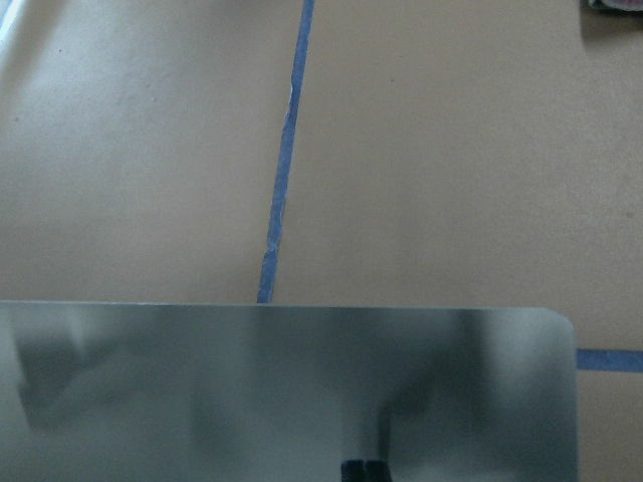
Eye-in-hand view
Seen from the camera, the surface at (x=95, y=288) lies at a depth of 340mm.
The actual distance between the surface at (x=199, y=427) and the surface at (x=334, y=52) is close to 280mm.
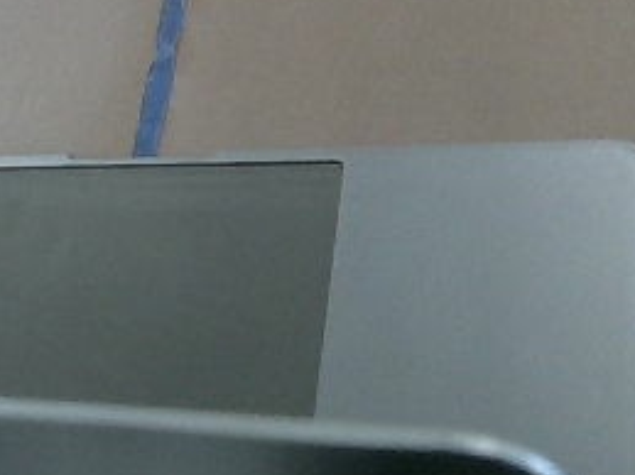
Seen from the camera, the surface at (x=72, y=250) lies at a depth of 355mm.
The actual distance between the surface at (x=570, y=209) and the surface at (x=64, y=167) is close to 161mm.
